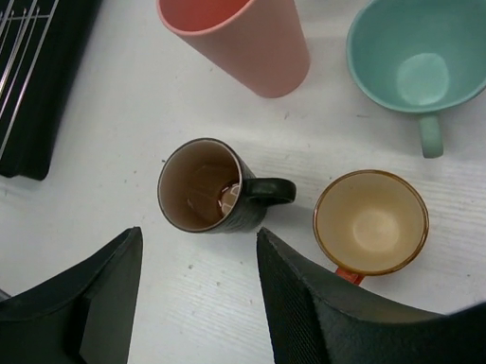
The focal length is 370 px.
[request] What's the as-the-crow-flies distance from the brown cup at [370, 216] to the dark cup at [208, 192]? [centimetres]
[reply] Approximately 12.8 centimetres.
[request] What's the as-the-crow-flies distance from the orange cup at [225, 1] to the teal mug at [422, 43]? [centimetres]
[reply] Approximately 15.1 centimetres.
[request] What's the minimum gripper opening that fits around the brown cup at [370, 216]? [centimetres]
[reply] Approximately 6.3 centimetres.
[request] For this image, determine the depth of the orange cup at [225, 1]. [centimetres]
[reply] Approximately 29.3 centimetres.
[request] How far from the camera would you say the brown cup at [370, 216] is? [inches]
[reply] Approximately 10.4 inches.
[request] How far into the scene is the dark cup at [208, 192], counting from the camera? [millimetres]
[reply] Approximately 319 millimetres.
